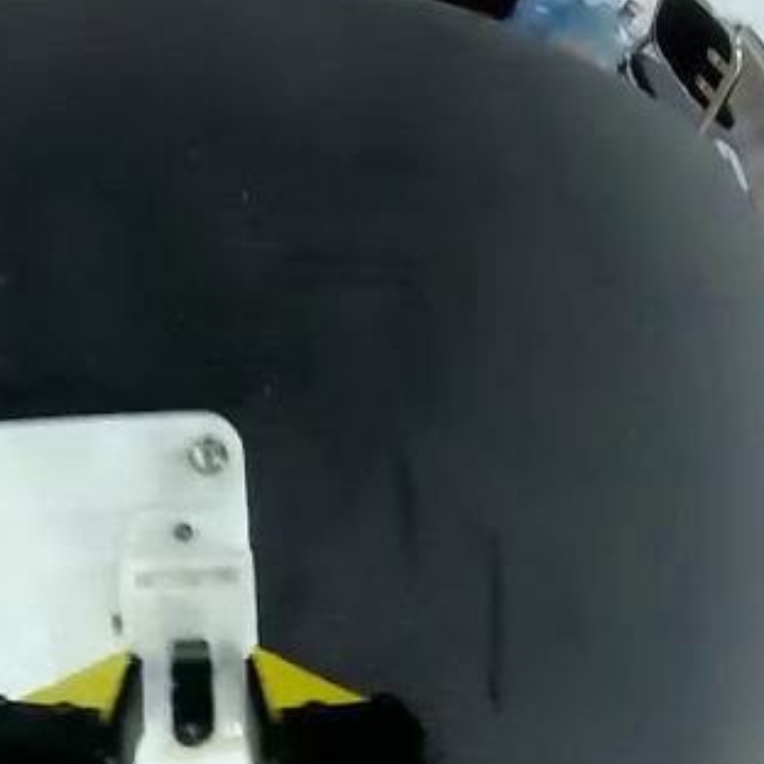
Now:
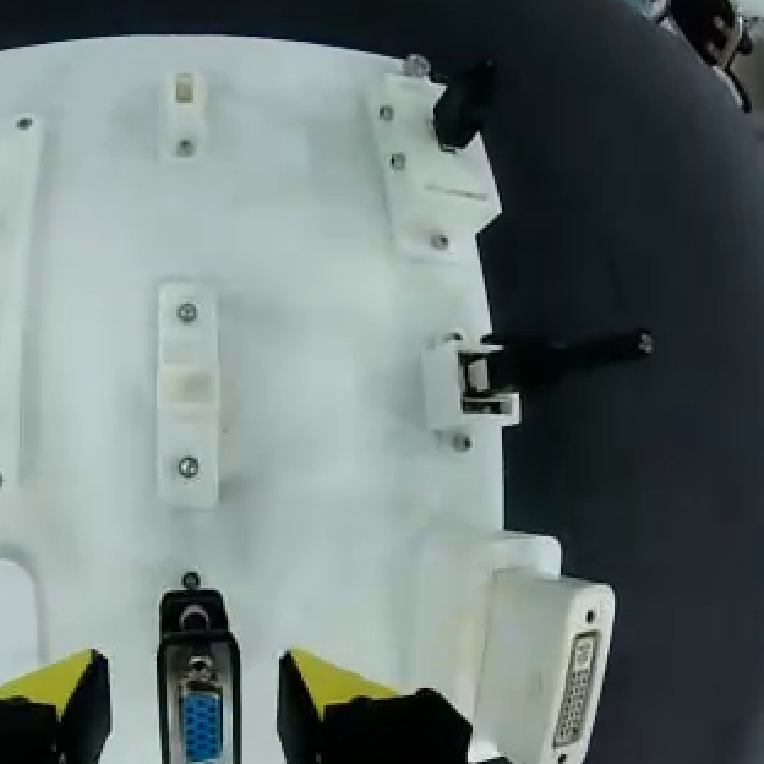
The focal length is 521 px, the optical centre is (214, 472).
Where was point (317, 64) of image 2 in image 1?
[61, 476]
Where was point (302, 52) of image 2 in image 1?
[44, 452]
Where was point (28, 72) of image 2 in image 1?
out of view
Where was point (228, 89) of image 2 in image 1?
out of view
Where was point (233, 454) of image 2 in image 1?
out of view
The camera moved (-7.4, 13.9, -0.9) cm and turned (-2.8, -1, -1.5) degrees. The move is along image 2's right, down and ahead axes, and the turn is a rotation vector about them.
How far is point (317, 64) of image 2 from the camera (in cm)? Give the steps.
Match in image 1: (61, 476)
Lens distortion: too large to triangulate
Depth by eye: about 14.0 cm
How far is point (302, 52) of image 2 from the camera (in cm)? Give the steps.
Match in image 1: (44, 452)
Lens distortion: too large to triangulate
Depth by eye: about 14.0 cm
